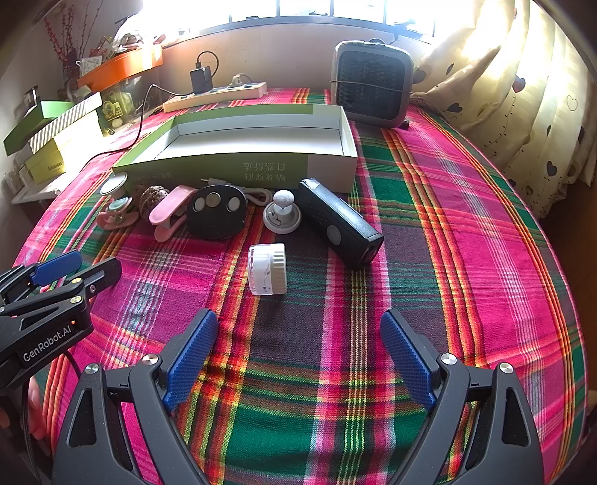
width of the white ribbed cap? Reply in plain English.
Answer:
The white ribbed cap: about 20 mm.
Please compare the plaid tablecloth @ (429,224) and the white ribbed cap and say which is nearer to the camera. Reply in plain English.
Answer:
The white ribbed cap sits closer.
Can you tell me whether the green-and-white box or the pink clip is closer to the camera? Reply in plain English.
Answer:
The pink clip, I think.
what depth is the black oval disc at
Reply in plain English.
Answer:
The camera is 151 mm from the black oval disc.
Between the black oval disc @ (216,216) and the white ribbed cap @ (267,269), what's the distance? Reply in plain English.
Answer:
Just about 65 mm.
